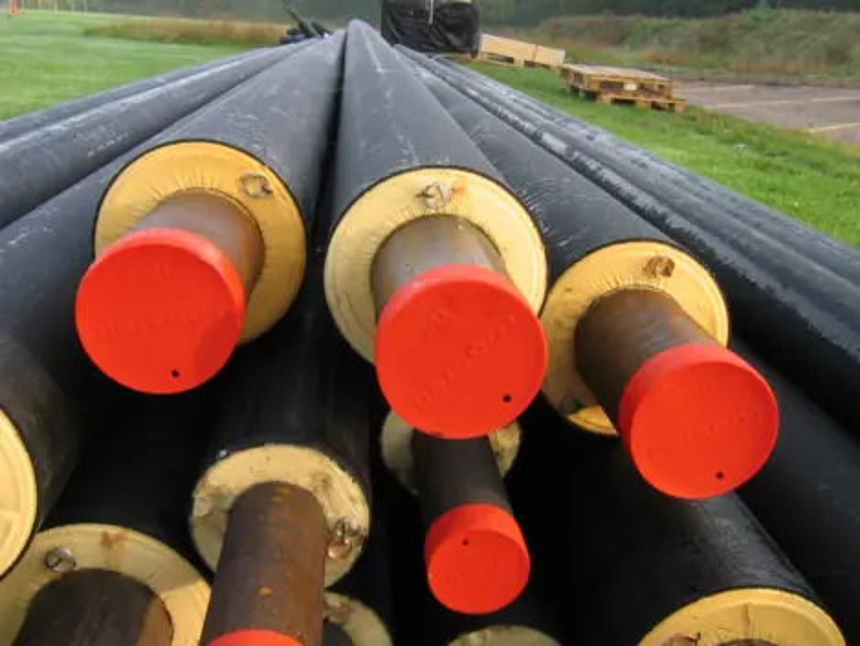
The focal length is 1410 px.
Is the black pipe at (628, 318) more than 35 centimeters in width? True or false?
false
